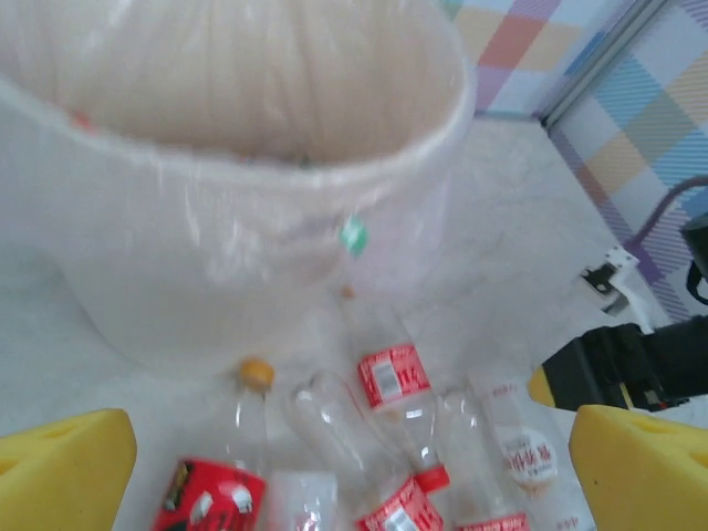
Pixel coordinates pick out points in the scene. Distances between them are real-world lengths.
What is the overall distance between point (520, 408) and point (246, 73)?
15.78 inches

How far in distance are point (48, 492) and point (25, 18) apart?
28.1 centimetres

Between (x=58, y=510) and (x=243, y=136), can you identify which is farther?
(x=243, y=136)

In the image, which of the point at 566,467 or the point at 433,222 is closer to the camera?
the point at 433,222

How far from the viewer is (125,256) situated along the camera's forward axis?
0.568 feet

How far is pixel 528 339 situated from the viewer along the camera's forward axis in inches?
21.70

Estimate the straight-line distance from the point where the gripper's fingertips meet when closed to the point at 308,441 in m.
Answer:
0.331

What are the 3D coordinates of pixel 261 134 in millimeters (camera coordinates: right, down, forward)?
(-83, -128, 420)

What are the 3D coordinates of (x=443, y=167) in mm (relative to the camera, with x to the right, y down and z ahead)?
(48, -50, 216)

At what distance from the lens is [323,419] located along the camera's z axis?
1.328ft

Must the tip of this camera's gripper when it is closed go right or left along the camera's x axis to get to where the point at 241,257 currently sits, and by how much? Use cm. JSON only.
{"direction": "left", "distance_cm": 4.4}

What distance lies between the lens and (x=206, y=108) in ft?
1.265

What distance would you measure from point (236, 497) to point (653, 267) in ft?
2.576

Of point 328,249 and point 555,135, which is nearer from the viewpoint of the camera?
point 328,249

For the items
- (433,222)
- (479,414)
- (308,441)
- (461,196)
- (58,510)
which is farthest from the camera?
(461,196)

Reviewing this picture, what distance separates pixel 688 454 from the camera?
68mm

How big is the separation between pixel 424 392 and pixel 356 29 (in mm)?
309

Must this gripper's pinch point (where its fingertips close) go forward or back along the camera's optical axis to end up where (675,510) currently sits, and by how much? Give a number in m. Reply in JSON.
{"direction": "back", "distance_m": 0.027}

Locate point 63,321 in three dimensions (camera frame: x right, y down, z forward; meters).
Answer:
(-0.254, 0.049, 0.384)

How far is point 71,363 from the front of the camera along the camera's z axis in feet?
1.213

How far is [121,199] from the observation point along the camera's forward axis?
0.151 meters

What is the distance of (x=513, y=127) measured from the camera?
31.56 inches

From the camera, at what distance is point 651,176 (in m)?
0.748

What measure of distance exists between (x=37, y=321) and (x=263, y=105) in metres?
0.277

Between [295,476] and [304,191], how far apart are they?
25.4 centimetres

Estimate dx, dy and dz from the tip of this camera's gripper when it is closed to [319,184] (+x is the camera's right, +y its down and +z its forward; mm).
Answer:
(-11, -66, 69)

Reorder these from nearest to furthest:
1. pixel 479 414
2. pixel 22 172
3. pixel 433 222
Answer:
1. pixel 22 172
2. pixel 433 222
3. pixel 479 414
